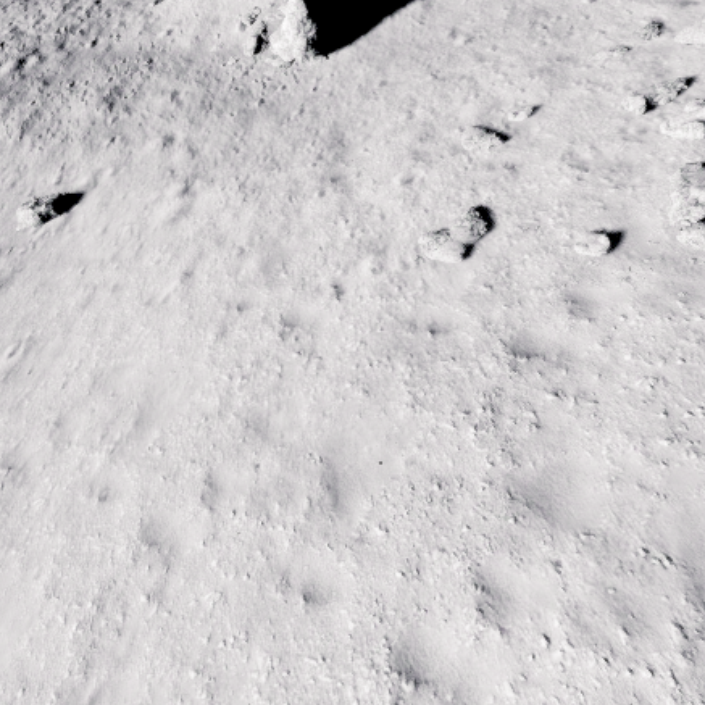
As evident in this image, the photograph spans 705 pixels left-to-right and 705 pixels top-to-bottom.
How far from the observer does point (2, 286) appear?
46.8ft

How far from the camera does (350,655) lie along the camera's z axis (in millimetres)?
5731

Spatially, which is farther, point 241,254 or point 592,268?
point 241,254

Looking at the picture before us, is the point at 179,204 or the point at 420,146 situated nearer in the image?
the point at 420,146

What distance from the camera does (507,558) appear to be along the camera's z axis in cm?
572

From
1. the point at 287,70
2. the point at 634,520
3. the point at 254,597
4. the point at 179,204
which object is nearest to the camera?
the point at 634,520

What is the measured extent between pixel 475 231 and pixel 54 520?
28.2ft

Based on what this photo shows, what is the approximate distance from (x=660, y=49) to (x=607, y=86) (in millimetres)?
1518

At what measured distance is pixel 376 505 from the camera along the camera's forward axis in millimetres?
6689

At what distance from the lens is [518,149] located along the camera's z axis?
10225 mm

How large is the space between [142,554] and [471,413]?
506 cm

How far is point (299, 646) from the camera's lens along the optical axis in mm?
5987

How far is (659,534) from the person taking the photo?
209 inches

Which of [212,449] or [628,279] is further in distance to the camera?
[212,449]

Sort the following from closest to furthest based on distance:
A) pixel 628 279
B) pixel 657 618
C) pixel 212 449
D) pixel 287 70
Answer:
1. pixel 657 618
2. pixel 628 279
3. pixel 212 449
4. pixel 287 70

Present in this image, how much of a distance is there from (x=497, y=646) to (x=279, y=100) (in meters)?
15.6

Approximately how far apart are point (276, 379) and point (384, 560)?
3612 millimetres

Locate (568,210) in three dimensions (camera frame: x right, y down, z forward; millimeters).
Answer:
(3671, -2428, 8643)

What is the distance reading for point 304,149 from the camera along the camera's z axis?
44.9 feet

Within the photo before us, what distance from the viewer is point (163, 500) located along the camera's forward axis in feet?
26.2

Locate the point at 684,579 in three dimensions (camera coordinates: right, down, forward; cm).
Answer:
(315, 214, 501)

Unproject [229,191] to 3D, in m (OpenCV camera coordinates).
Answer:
(-3.27, -4.35, 13.59)

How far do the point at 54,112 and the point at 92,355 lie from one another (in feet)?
48.7
